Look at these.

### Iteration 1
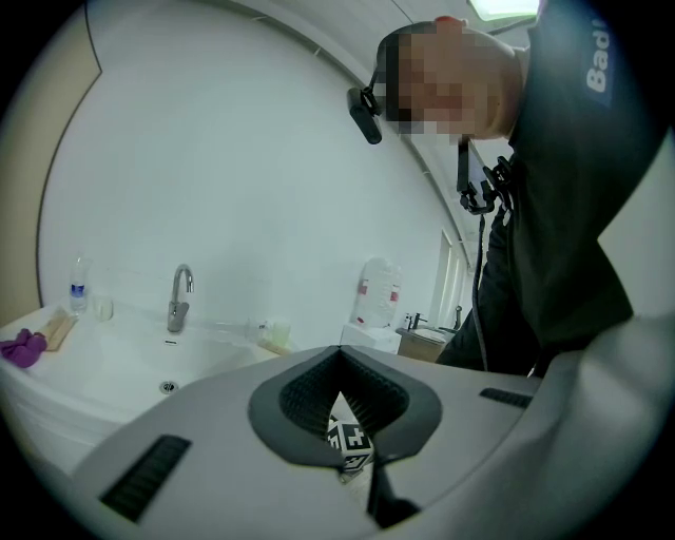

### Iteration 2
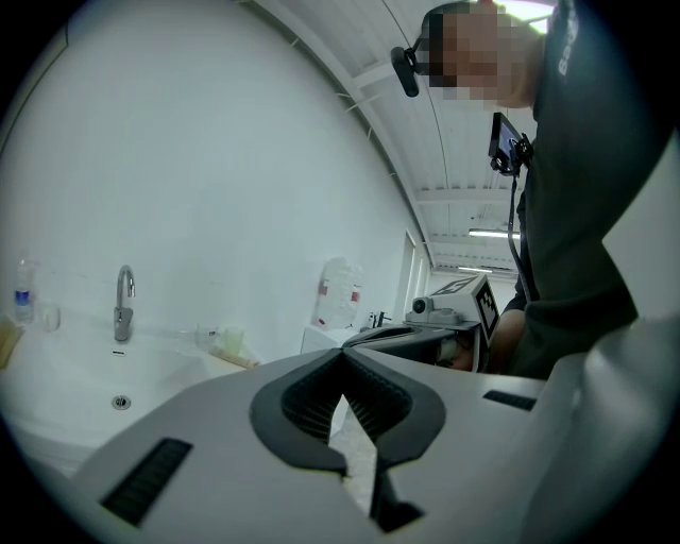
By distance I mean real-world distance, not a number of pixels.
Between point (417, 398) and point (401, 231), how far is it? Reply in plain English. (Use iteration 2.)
roughly 87.3 inches
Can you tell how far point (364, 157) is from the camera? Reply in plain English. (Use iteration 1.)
Depth: 39.7 inches.
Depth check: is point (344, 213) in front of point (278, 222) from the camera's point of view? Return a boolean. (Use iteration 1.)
False
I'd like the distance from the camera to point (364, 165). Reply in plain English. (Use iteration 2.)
I'd say 52.1 inches.
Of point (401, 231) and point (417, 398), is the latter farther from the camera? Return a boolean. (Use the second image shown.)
False
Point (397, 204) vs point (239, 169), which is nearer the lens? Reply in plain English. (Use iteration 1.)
That's point (239, 169).
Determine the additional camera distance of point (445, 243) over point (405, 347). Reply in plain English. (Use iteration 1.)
That's about 28.3 inches.
